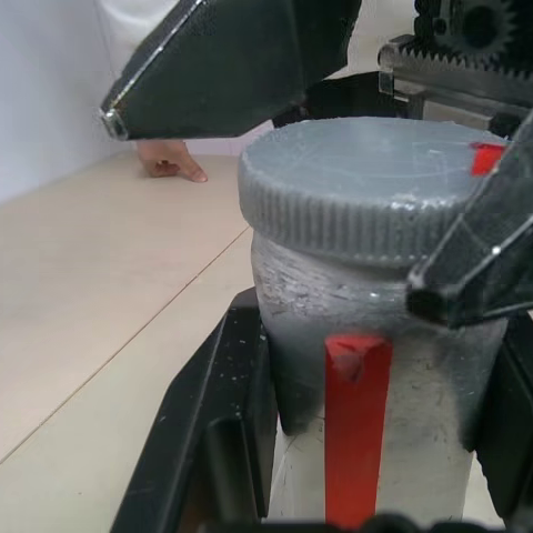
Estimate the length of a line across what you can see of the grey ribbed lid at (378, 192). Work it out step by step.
Actual size ≈ 3.1 cm
Edge pixels: (238, 181), (466, 199)
Apparent size = √((466 − 238)² + (199 − 181)²) = 229 px
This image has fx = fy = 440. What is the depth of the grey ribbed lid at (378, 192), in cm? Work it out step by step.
Depth = focal length × actual size ÷ apparent size = 440 × 3.1 ÷ 229 = 6.0 cm
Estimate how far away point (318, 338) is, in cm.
6.3
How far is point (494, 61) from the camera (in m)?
0.079
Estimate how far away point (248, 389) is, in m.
0.062
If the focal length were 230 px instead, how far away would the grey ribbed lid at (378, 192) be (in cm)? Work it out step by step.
Depth = focal length × actual size ÷ apparent size = 230 × 3.1 ÷ 229 = 3.1 cm
